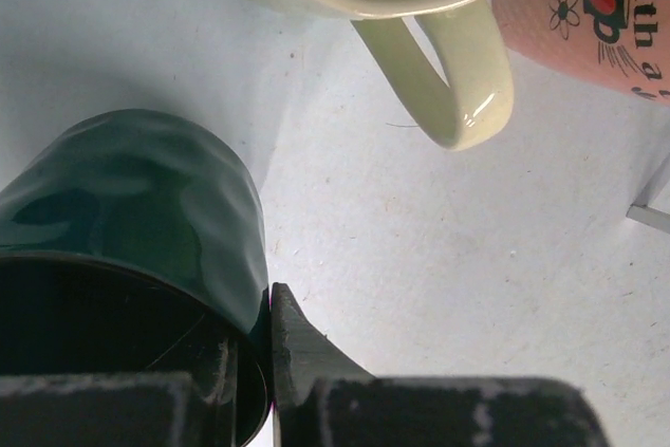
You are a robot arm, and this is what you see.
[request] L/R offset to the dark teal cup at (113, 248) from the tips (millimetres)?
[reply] From here, 28 mm left.
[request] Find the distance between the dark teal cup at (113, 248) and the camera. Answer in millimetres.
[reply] I'd say 88 mm.
